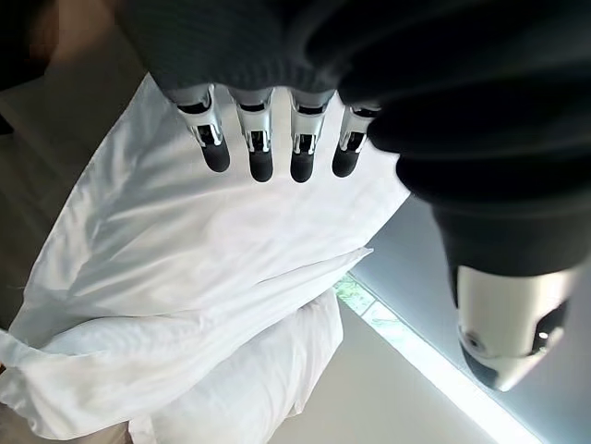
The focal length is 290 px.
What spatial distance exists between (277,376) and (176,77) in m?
0.878

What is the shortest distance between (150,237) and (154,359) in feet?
0.500

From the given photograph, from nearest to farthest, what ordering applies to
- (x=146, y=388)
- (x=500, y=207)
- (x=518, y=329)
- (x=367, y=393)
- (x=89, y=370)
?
(x=500, y=207)
(x=518, y=329)
(x=89, y=370)
(x=146, y=388)
(x=367, y=393)

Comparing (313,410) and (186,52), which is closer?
(186,52)

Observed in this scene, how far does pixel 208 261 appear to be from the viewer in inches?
13.54

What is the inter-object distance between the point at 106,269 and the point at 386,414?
1327 mm

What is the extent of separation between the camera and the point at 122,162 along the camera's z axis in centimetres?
26.1

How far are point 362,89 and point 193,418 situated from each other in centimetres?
71.9

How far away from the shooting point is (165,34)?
0.216 feet

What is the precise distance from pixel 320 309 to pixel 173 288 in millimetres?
972

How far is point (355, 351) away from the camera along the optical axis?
1456 mm

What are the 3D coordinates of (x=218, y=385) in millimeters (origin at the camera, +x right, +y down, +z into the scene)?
(-189, 330, 652)

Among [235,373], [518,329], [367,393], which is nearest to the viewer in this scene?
[518,329]

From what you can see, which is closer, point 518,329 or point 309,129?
point 518,329

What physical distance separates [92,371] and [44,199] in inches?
11.08

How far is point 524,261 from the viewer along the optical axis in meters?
0.074

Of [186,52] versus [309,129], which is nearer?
[186,52]

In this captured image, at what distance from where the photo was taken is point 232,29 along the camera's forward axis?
63 mm

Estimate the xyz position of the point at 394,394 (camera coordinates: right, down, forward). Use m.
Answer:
(0.435, 0.728, 1.356)

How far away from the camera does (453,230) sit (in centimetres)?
8.1

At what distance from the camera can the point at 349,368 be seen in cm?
135.1

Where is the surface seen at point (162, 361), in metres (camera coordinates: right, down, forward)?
(-0.172, 0.150, 0.355)

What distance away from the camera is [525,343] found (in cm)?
10.0
